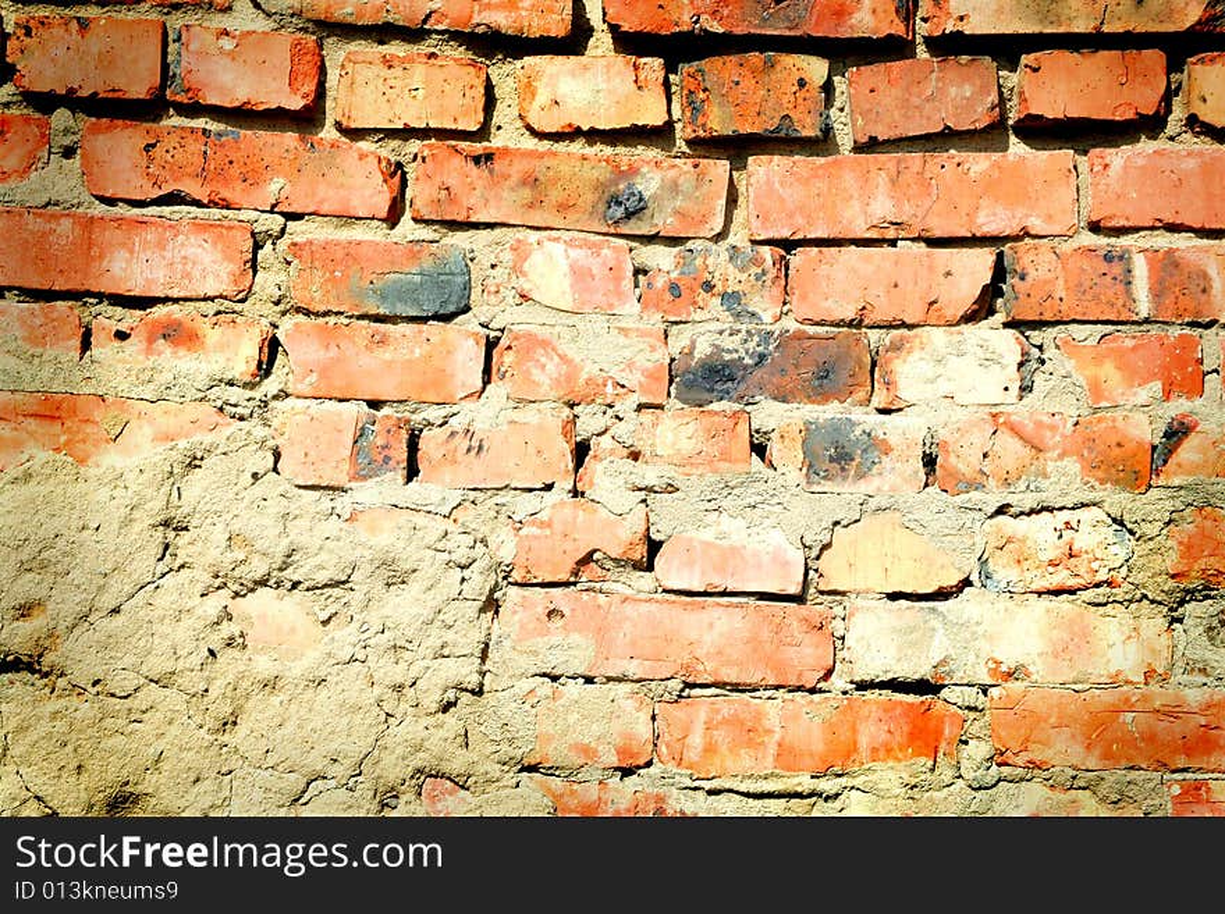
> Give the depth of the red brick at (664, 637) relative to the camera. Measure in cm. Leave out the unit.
123.2
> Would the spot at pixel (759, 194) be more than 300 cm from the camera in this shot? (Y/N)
N
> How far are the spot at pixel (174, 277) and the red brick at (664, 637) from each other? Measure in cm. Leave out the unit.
45.4
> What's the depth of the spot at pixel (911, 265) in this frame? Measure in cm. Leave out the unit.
124.0
